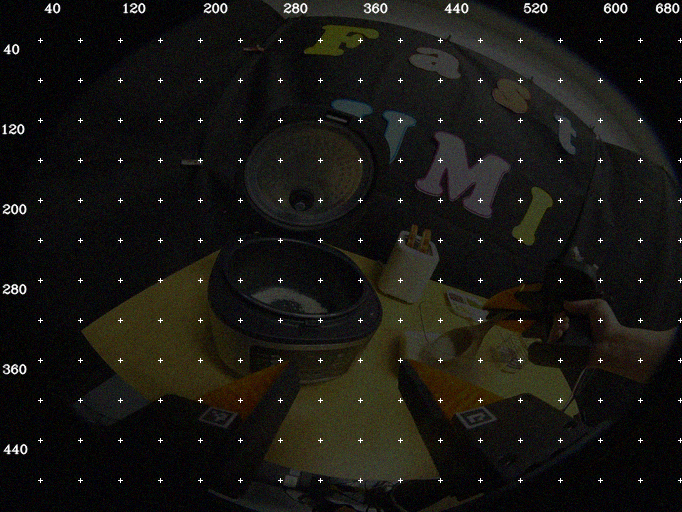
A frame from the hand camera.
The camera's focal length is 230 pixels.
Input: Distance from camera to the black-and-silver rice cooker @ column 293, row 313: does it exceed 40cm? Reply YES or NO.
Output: NO
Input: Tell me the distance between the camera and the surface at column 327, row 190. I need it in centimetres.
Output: 36.7
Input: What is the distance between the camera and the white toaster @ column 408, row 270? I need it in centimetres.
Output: 57.3
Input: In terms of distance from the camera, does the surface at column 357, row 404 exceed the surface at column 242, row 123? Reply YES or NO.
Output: NO
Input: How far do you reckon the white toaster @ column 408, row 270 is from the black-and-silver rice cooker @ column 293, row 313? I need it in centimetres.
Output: 41.7
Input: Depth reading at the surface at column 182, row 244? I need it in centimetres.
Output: 80.7
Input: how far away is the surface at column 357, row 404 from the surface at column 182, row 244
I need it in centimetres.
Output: 94.2
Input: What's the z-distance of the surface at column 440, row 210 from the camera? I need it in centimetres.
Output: 80.3
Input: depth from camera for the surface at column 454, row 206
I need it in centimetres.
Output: 79.0
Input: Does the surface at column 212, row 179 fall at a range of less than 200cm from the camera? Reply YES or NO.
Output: YES
